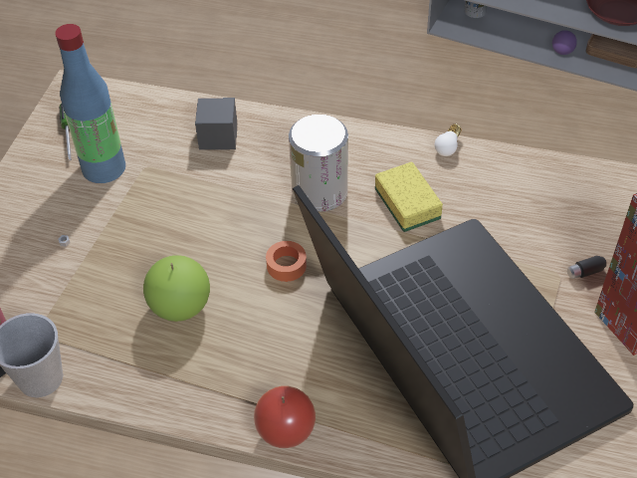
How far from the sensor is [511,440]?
3.491 feet

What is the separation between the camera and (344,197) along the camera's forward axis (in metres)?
1.30

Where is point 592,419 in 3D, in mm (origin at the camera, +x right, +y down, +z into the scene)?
(297, 196, 1079)

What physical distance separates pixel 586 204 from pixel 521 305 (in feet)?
0.67

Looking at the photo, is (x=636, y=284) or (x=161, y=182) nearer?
(x=636, y=284)

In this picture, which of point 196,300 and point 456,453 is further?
point 196,300

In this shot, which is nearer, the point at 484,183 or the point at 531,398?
the point at 531,398

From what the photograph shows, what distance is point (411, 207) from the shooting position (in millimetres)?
1261

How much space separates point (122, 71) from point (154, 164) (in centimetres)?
148.2

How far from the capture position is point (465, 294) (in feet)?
3.91

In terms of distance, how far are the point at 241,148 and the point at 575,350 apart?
529 mm

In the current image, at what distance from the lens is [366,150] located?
1.37 meters

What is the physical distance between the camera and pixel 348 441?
3.556 ft

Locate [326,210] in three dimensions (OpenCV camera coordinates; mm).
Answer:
(11, -37, 1290)

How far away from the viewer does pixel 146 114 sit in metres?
1.42

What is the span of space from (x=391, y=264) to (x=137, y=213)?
341 mm

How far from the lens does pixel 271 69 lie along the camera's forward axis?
2753 mm
